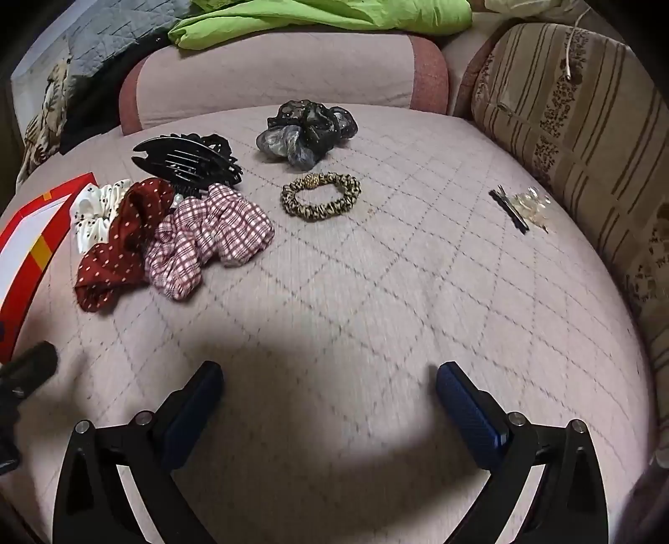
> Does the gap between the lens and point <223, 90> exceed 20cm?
Yes.
